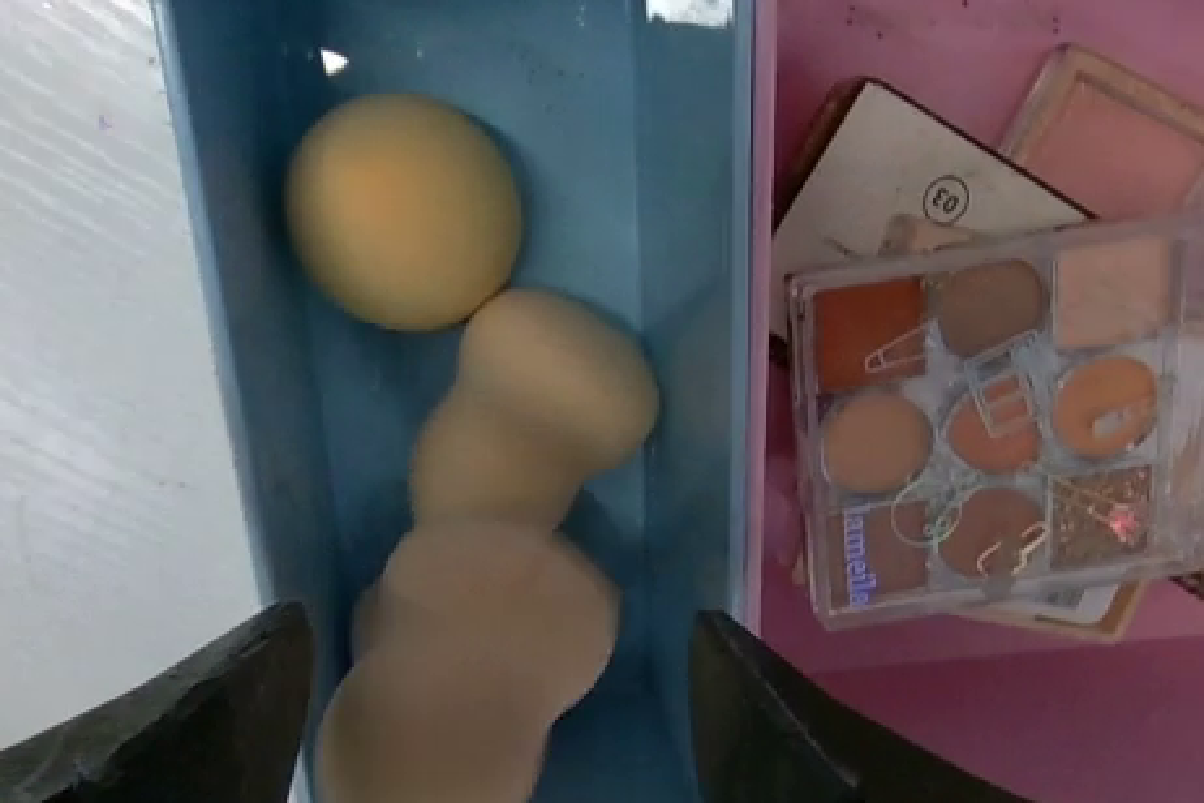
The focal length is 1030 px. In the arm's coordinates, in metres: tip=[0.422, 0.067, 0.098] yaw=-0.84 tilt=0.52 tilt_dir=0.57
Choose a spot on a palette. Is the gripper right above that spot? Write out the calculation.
Palette: at (1007, 400)
Where the gripper would land: (486, 565)
Gap right in the picture ≈ 0.089 m
Gap up in the picture ≈ 0.026 m
Picture right, in the arm's axes = (cos(yaw), sin(yaw)) = (cos(-0.84), sin(-0.84)) = (0.667, -0.745)
Picture up, in the arm's axes = (-sin(yaw), cos(yaw)) = (0.745, 0.667)
Move = gap right × picture right + gap up × picture up = 0.089 × (0.667, -0.745) + 0.026 × (0.745, 0.667) = (0.079, -0.049) m
Goal = tip + move = (0.422, 0.067) + (0.079, -0.049) = (0.501, 0.018) m
Distance to move = √(0.079² + (-0.049)²) = 0.093 m
Lined up (within 0.02 m)? 0.093 ≥ 0.02, so no
